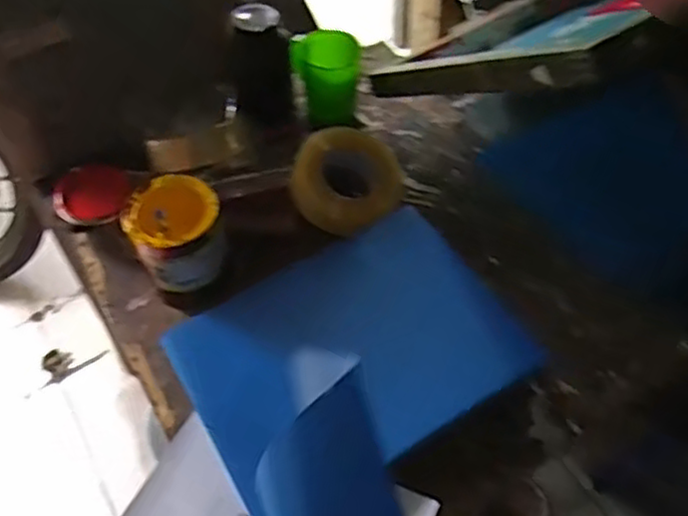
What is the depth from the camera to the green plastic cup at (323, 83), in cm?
110.2
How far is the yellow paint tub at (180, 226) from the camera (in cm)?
90.0
